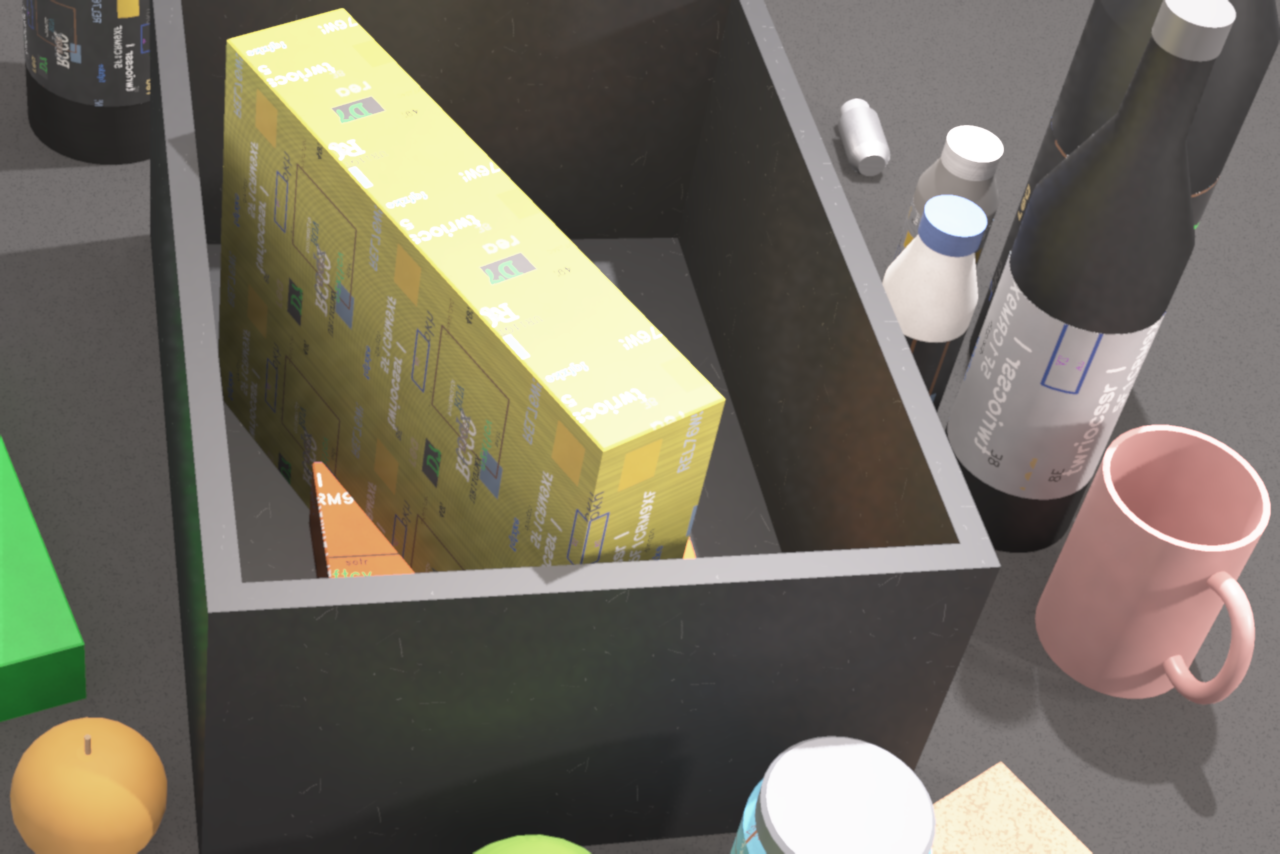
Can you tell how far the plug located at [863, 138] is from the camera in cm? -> 125.5 cm
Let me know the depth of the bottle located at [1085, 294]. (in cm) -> 95.0 cm
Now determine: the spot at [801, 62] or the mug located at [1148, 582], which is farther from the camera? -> The spot at [801, 62]
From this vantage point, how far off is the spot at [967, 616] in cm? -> 84.2 cm
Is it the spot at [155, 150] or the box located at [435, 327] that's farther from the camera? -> The spot at [155, 150]
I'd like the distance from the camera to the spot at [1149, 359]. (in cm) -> 119.1 cm
